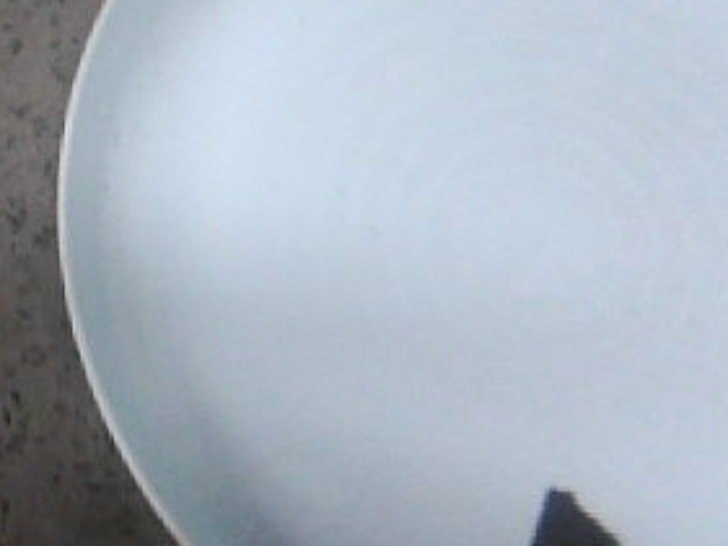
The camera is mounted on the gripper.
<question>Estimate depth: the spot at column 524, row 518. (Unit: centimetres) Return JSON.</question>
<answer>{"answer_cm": 23.9}</answer>
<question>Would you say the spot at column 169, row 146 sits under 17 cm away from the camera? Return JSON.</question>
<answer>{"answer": false}</answer>
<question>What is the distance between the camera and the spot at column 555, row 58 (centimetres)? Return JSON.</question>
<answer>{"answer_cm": 27.2}</answer>
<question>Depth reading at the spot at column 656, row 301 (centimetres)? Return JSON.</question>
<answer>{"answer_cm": 25.9}</answer>
